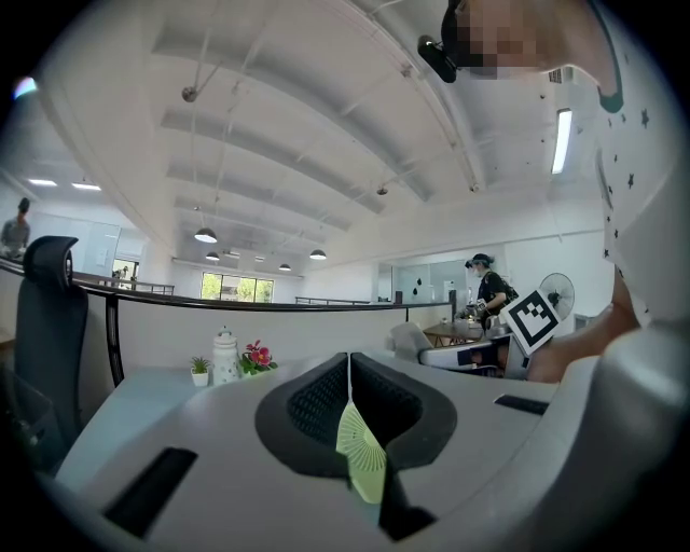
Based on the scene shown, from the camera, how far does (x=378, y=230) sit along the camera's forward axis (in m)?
4.852

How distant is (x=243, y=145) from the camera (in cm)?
219.8

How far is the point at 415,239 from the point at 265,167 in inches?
157.79

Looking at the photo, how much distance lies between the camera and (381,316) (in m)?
1.152

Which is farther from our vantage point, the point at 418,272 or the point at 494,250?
the point at 418,272

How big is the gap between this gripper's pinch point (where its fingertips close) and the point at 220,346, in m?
0.480

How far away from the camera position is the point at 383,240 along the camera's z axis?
4.718 meters

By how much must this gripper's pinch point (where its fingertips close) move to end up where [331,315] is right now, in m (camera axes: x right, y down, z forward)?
(-0.090, 0.171, 0.753)

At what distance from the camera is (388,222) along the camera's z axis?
15.275ft

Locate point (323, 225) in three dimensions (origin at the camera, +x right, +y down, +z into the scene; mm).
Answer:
(-779, -1667, 5446)

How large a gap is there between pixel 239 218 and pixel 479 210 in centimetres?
643.4

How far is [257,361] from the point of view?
41.4 centimetres

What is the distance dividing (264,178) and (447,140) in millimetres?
3795

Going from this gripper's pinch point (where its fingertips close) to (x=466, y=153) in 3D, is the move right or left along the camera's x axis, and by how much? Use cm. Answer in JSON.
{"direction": "right", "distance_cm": 194.0}

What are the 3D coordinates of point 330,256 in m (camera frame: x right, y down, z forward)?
(-0.613, -0.686, 6.114)

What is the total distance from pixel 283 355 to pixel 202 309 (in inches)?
15.14

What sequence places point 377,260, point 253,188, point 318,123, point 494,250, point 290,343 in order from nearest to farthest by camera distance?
point 290,343 → point 318,123 → point 494,250 → point 253,188 → point 377,260

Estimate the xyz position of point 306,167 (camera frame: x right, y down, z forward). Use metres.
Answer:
(-0.852, -2.283, 3.067)

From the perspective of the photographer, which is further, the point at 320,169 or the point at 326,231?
the point at 326,231

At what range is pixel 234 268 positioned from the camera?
4.917 meters

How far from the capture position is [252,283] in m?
5.003

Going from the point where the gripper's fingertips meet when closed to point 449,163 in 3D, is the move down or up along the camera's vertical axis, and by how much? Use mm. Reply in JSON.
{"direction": "up", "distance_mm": 2172}

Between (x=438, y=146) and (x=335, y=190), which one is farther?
(x=335, y=190)

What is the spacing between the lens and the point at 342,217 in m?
5.164

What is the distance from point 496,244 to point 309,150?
13.874 ft

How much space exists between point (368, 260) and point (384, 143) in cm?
322.1

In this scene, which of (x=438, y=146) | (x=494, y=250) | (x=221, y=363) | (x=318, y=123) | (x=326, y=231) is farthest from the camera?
(x=326, y=231)
